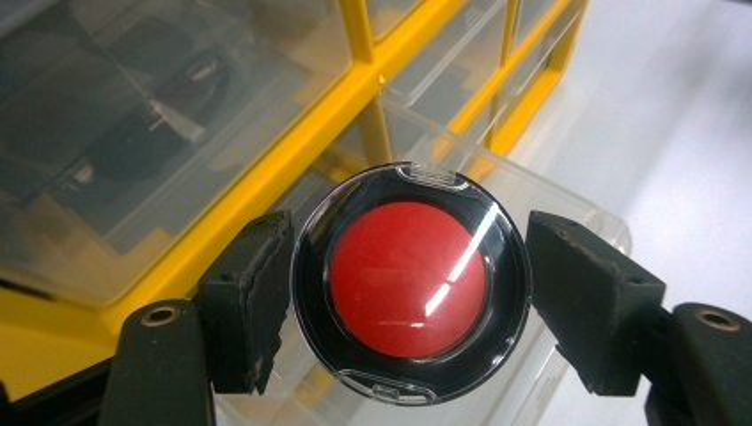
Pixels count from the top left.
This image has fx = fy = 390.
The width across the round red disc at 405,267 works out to 0.03 metres.
